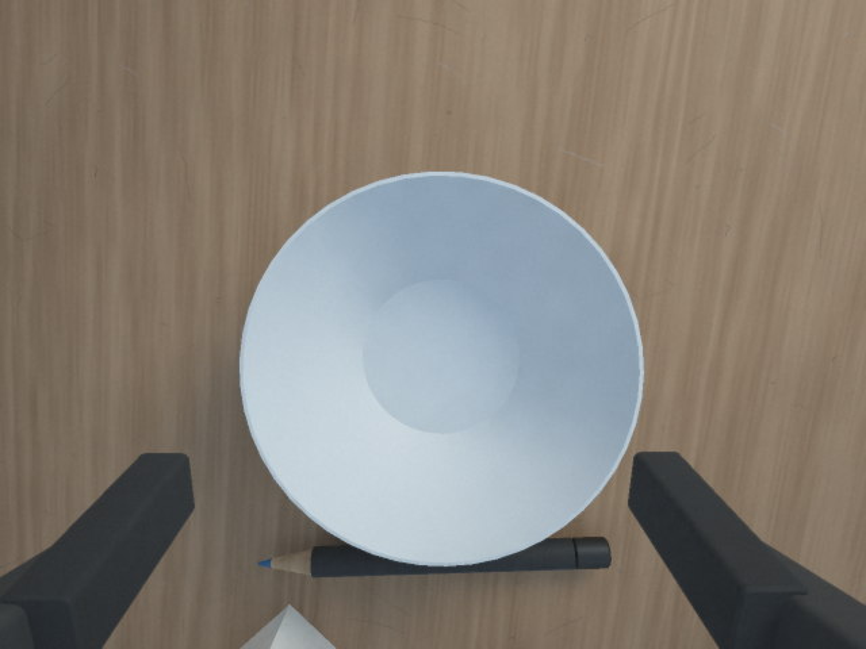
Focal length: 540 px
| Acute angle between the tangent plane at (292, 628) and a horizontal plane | 90 deg |
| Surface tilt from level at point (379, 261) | 43 deg |
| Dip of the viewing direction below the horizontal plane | 82 deg |
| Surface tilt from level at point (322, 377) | 43 deg |
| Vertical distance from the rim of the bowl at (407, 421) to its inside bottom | 0.03 meters |
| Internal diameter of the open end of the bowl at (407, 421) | 0.12 meters |
